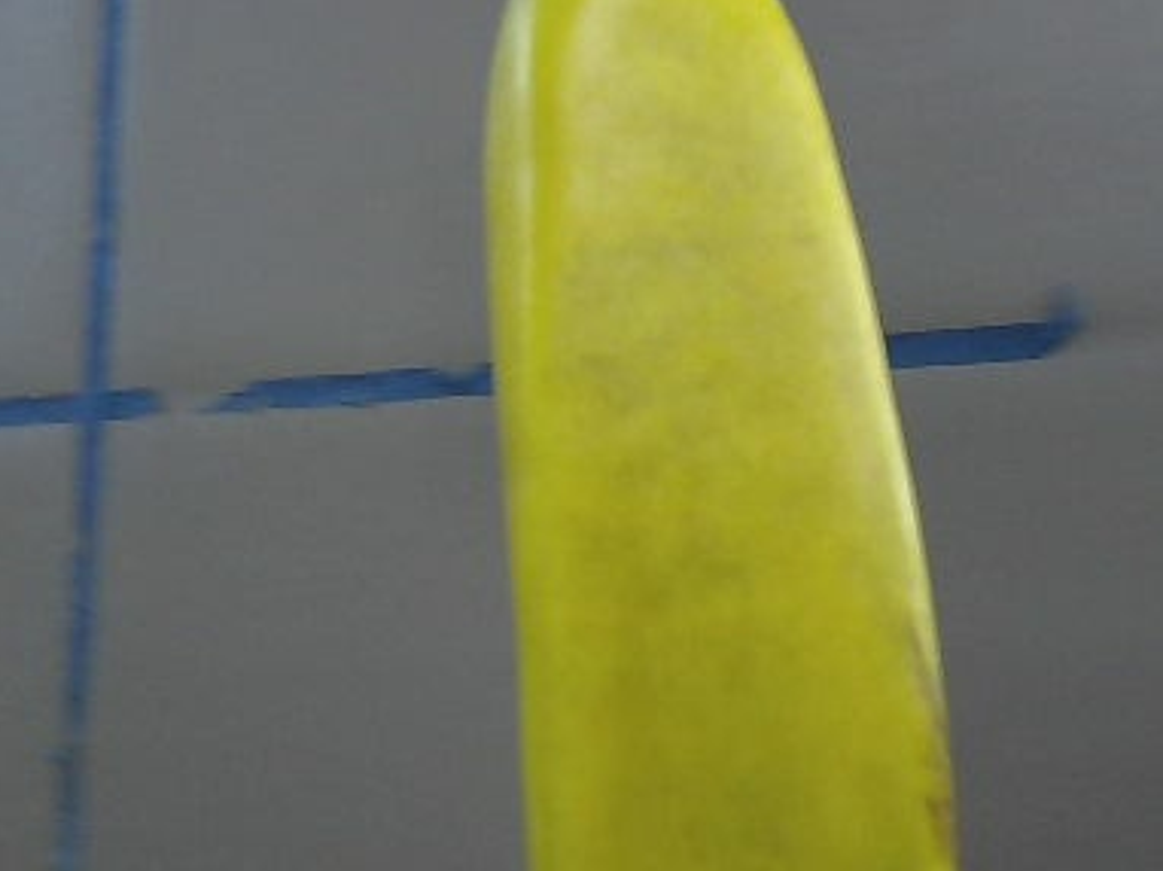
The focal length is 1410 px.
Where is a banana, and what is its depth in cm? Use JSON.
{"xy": [735, 717], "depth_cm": 11.6}
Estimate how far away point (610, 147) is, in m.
0.132
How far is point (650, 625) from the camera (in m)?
0.120
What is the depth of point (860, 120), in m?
0.406
